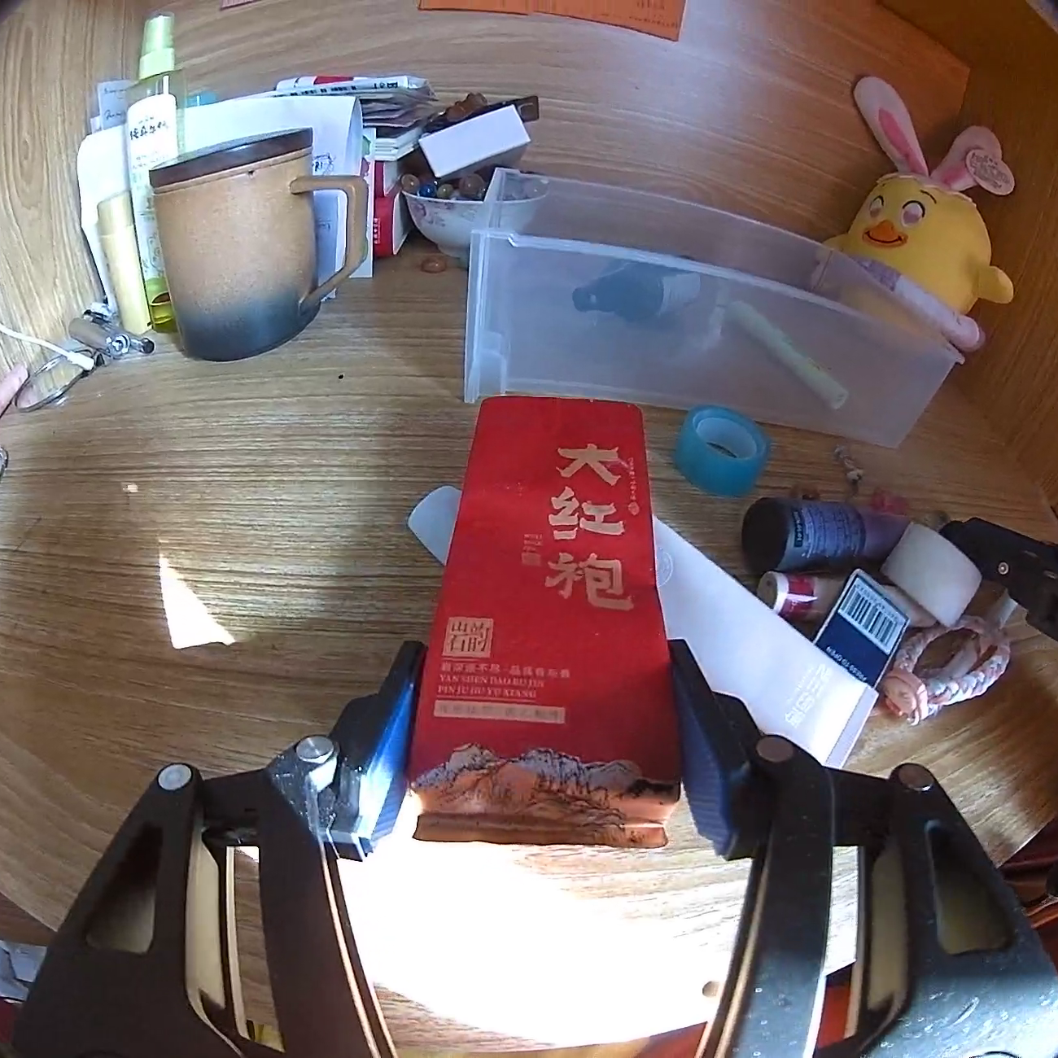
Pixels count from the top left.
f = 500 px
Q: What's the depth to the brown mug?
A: About 6.3 inches from the camera.
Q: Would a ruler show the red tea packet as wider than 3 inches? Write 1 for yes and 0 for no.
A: 0
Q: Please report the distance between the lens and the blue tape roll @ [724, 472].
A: It's 7.3 inches away.
